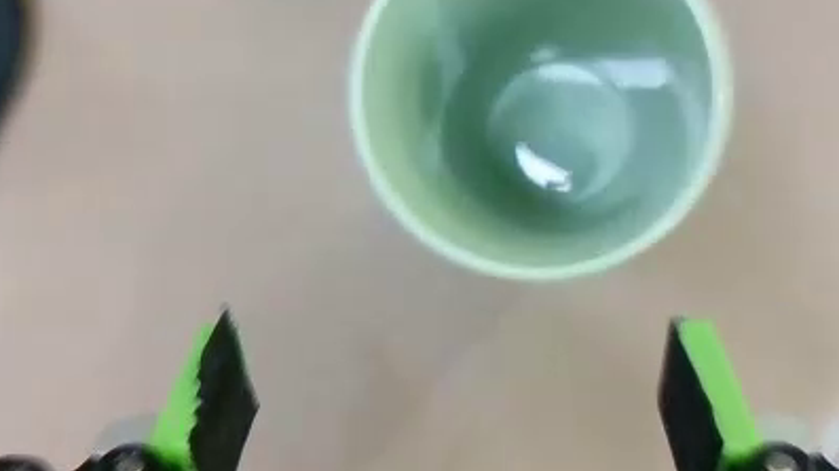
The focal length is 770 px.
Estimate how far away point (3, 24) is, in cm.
38.1
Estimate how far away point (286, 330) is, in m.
0.348
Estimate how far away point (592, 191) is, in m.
0.323
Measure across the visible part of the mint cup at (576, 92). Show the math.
Physical size ≈ 8.9 cm
Edge pixels: (349, 92), (732, 92)
Apparent size = 732 - 349 = 383 px
